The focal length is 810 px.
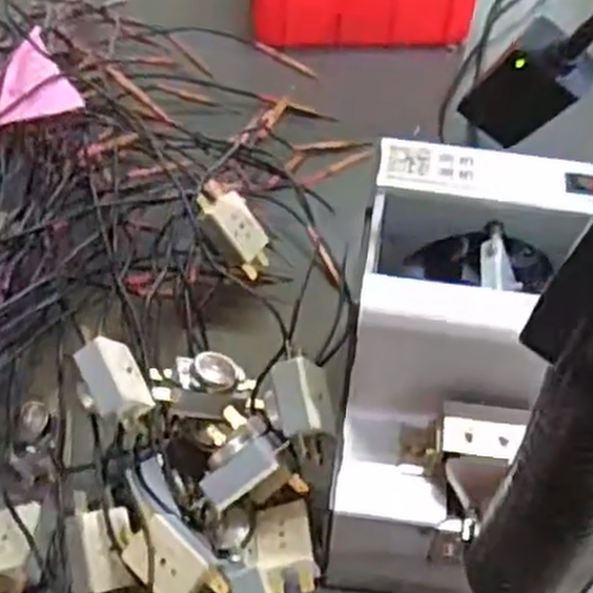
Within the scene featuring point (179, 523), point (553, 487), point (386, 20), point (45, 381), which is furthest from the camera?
point (386, 20)

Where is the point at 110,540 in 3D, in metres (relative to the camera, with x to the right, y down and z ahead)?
(-0.088, 0.116, 0.380)

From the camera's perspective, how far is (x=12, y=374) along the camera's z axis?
0.438m

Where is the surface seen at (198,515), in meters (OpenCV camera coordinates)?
(-0.049, 0.109, 0.397)

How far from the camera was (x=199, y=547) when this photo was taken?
0.375 m

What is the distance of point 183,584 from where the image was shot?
1.182 ft

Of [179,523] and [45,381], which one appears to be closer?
[179,523]

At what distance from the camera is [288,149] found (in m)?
0.625

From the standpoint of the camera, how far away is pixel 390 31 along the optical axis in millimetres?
716

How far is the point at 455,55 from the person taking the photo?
2.413 ft

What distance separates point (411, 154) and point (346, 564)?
0.664 feet

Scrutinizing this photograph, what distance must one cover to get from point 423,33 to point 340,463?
0.477 meters

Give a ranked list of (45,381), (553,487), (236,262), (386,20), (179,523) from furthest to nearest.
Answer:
(386,20) > (236,262) > (45,381) > (179,523) > (553,487)

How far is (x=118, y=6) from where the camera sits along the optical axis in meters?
0.698

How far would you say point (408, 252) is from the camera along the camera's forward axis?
0.422 m

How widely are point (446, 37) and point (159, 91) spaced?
258 millimetres

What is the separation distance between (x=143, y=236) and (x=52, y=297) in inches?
3.36

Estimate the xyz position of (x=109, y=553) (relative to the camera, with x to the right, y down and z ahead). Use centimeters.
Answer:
(-8.9, 12.2, 37.9)

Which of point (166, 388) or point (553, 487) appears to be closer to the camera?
point (553, 487)

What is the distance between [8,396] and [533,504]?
298 mm

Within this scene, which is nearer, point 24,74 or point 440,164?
point 440,164

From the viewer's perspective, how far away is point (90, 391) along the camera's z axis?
398 mm

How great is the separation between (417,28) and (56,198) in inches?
14.88
